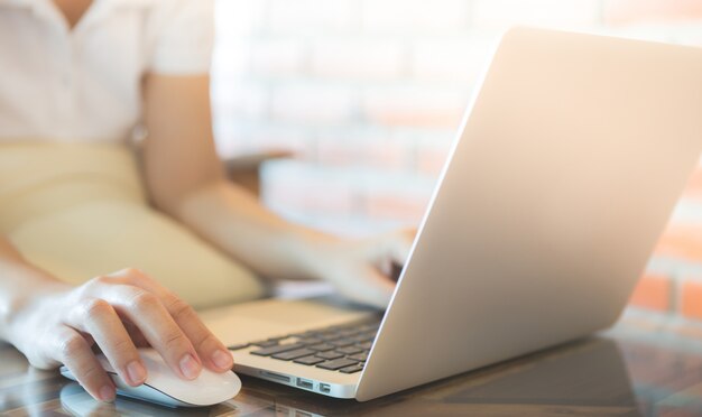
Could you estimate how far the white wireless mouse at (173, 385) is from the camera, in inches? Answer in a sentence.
The depth of the white wireless mouse at (173, 385) is 31.7 inches.

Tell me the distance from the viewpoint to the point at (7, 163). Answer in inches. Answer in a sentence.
The range from the camera to the point at (7, 163) is 43.7 inches.

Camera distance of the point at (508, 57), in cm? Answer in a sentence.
The distance from the camera to the point at (508, 57) is 76.4 centimeters.

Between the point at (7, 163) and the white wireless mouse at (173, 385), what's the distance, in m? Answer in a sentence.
distance from the point at (7, 163) to the white wireless mouse at (173, 385) is roughly 0.374 meters

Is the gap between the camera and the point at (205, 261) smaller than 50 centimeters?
No

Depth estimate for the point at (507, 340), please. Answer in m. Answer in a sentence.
The point at (507, 340) is at a depth of 0.920 meters.

